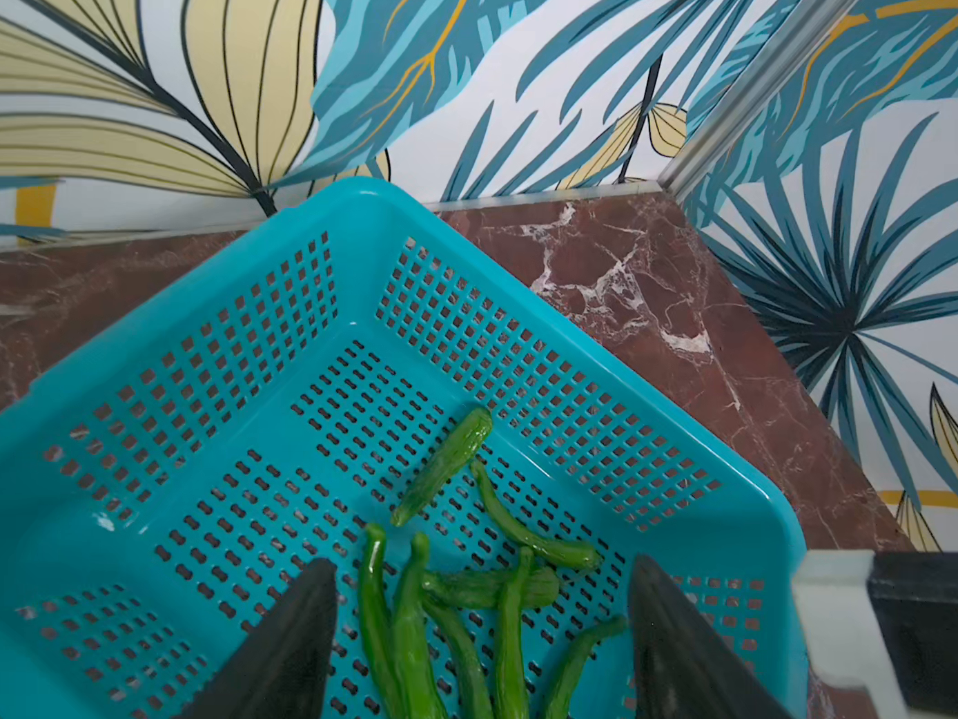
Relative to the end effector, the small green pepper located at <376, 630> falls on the left.
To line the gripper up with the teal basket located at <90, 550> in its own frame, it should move 18.7 centimeters to the left and 10.9 centimeters down.
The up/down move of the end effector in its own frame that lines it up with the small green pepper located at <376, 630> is 17.8 centimeters down.
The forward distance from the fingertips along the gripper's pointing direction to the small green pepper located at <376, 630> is 9.3 centimeters.
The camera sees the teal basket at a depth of 22.3 centimeters.
